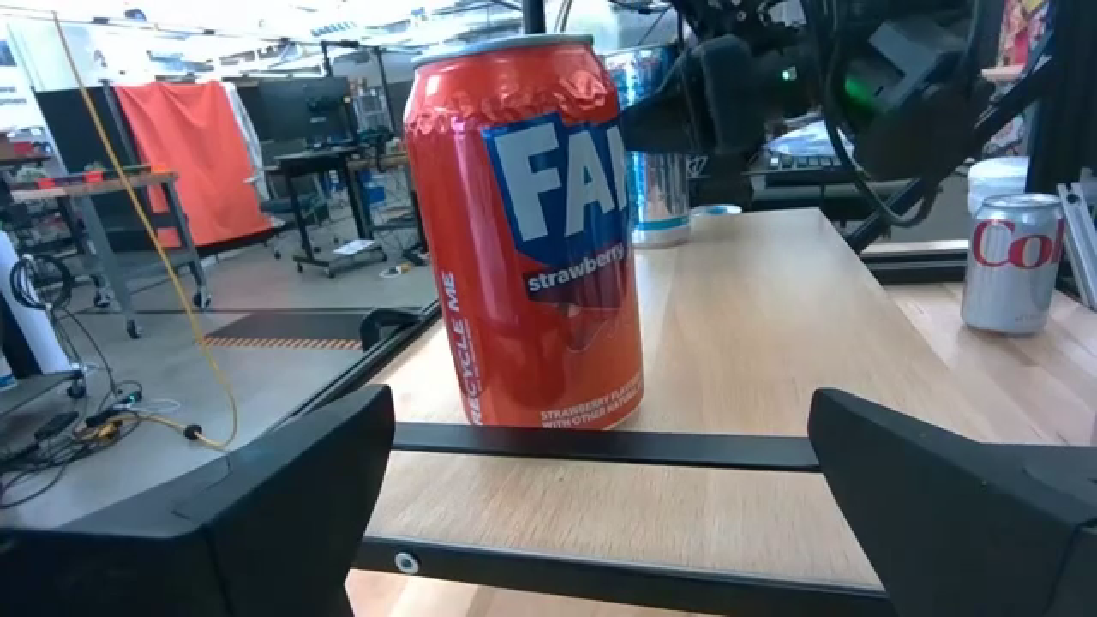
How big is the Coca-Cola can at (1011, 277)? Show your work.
True size ~ 12.7 cm
Opposite edges: (1003, 331), (1024, 194)
Size in pixels = sqrt((1024 - 1003)**2 + (331 - 194)**2) = 139 px
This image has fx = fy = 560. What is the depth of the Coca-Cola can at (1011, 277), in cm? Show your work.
Distance from the camera = focal length * true size / size in pixels = 560 * 12.7 / 139 = 51.2 cm
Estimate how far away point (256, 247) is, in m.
5.765
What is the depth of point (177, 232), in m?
4.365
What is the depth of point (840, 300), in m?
0.269
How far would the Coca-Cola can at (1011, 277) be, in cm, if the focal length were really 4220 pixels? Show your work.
Distance from the camera = focal length * true size / size in pixels = 4220 * 12.7 / 139 = 385.6 cm
